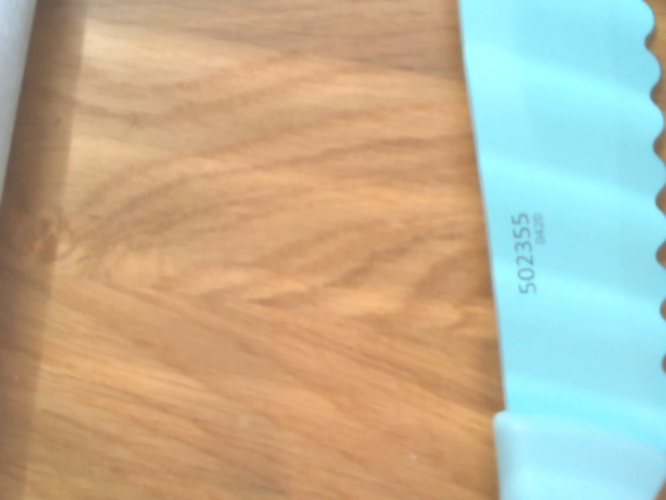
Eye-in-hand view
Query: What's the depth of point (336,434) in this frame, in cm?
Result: 14.3 cm
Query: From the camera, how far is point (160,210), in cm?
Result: 14.2 cm
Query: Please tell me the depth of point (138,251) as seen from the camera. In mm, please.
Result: 142 mm
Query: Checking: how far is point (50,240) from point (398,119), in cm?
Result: 6.9 cm
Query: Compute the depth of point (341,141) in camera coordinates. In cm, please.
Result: 14.4 cm
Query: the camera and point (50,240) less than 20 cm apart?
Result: Yes
